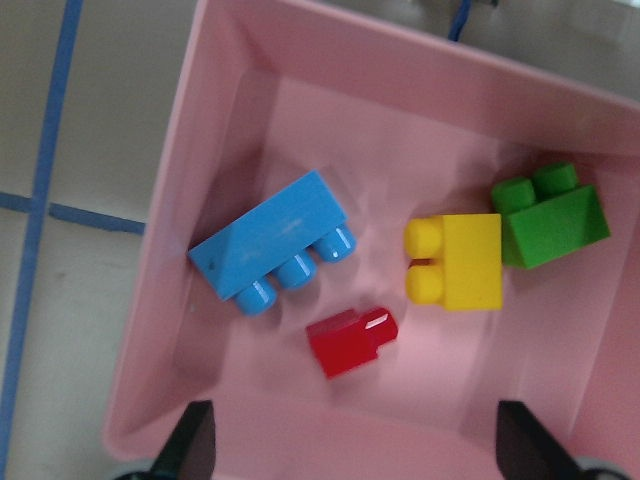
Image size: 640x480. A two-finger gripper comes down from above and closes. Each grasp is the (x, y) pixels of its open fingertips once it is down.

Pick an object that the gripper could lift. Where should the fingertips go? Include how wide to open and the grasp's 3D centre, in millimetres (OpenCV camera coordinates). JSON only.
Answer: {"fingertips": [[295, 355], [406, 308]], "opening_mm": 84, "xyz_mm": [20, 63, 324]}

